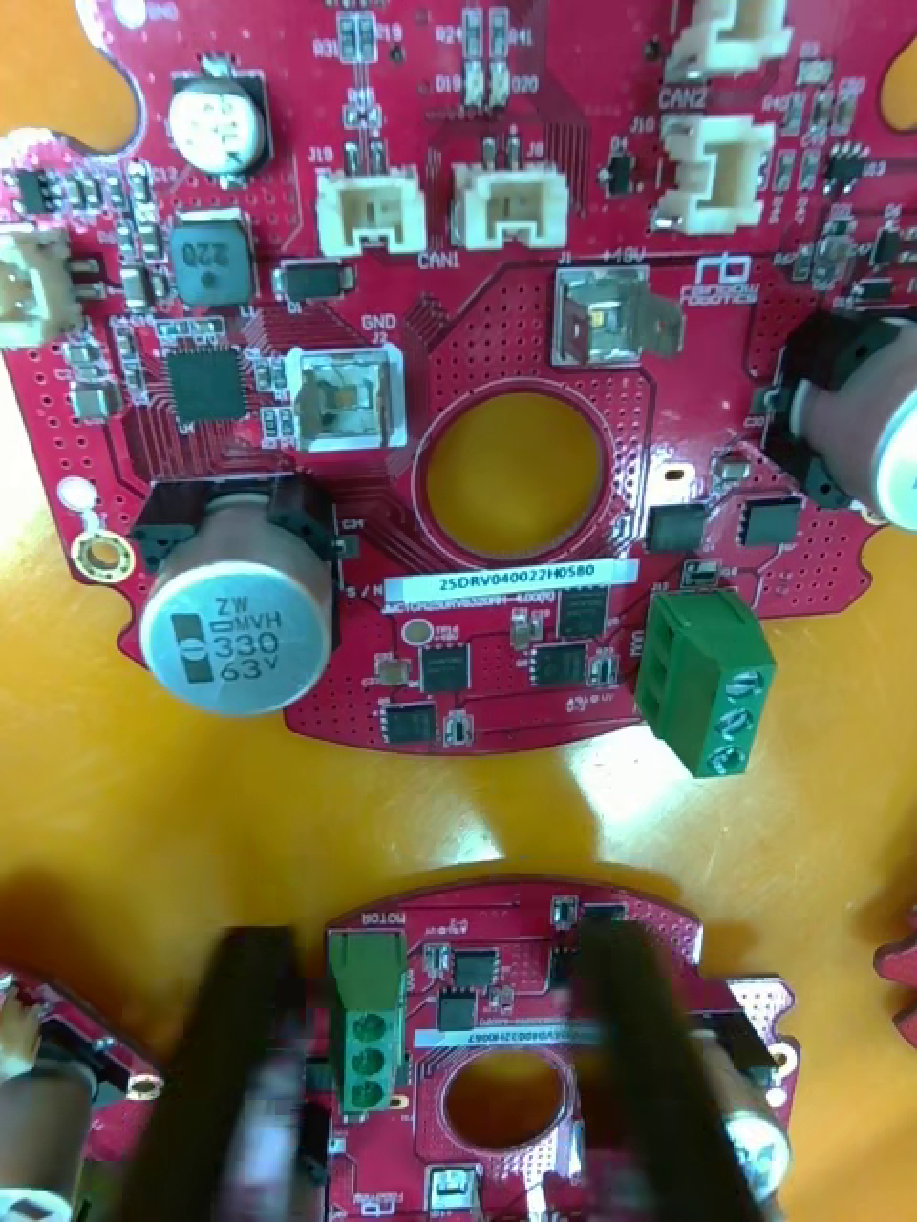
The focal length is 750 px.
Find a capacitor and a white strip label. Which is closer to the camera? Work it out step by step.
Capacitor: pixel (243, 613), depth ~ 6.1 cm
White strip label: pixel (482, 583), depth ~ 8.2 cm
Comparison: 6.1 < 8.2
Answer: capacitor
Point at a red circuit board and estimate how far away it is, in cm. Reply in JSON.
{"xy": [574, 86], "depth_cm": 5.8}
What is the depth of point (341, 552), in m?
0.078
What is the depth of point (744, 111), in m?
0.061
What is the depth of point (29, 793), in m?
0.090
